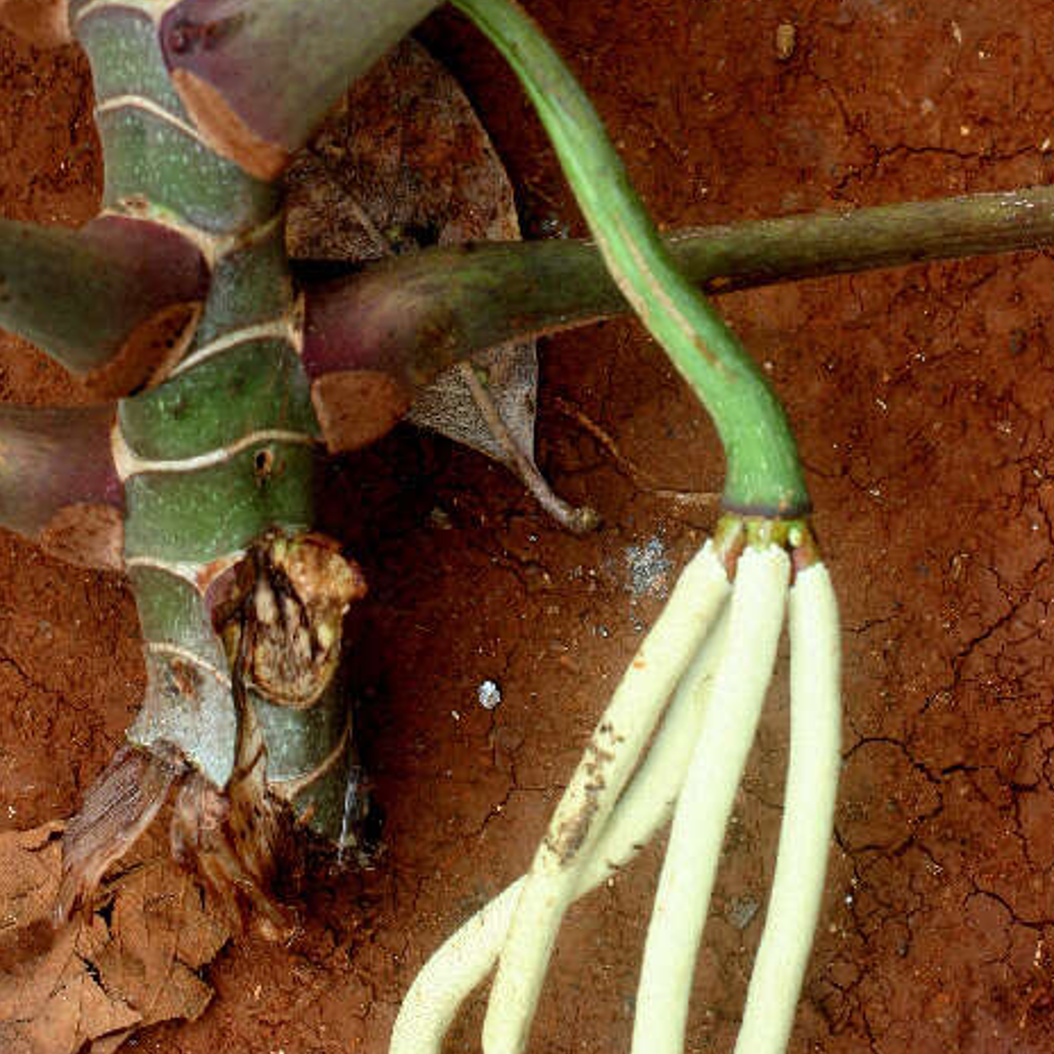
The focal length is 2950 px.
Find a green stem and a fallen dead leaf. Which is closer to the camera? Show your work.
Green stem: pixel (614, 232), depth ≈ 54.4 cm
Fallen dead leaf: pixel (414, 203), depth ≈ 68.5 cm
Depths: 54.4 < 68.5
Closer to the camera: green stem
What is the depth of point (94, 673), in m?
0.68
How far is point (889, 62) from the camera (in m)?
0.69
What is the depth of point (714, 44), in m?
0.69
